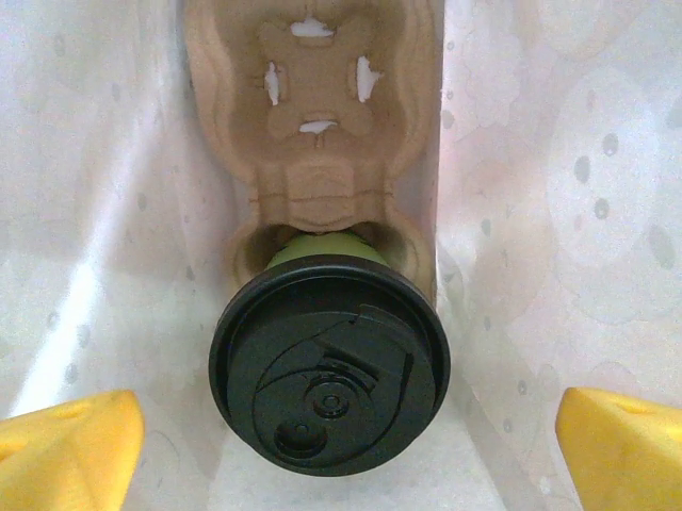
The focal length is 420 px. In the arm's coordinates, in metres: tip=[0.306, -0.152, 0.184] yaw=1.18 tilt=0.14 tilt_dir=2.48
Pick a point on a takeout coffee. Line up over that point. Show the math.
Takeout coffee: at (330, 367)
Spot straight below the gripper: (343, 326)
Offset right in the image ≈ -0.004 m
Offset up in the image ≈ -0.017 m
Image right, in the arm's axes = (cos(yaw), sin(yaw)) = (cos(1.18), sin(1.18)) = (0.381, 0.925)
Image up, in the arm's axes = (-sin(yaw), cos(yaw)) = (-0.925, 0.381)
Move = offset right · image right + offset up · image up = -0.004 · (0.381, 0.925) + (-0.017) · (-0.925, 0.381) = (0.014, -0.010) m
New position = tip + move = (0.306, -0.152) + (0.014, -0.010) = (0.320, -0.162) m
Length of the move = √(0.014² + (-0.010)²) = 0.017 m
Lined up to begin with (within 0.02 m)? 0.017 < 0.02, so yes
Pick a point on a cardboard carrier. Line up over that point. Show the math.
Cardboard carrier: at (314, 117)
Spot straight below the gripper: (343, 326)
Offset right in the image ≈ -0.010 m
Offset up in the image ≈ 0.064 m
Image right, in the arm's axes = (cos(yaw), sin(yaw)) = (cos(1.18), sin(1.18)) = (0.381, 0.925)
Image up, in the arm's axes = (-sin(yaw), cos(yaw)) = (-0.925, 0.381)
Move = offset right · image right + offset up · image up = -0.010 · (0.381, 0.925) + 0.064 · (-0.925, 0.381) = (-0.063, 0.015) m
New position = tip + move = (0.306, -0.152) + (-0.063, 0.015) = (0.243, -0.137) m
Length of the move = √((-0.063)² + 0.015²) = 0.065 m
Lined up to begin with (within 0.02 m)? 0.065 ≥ 0.02, so no
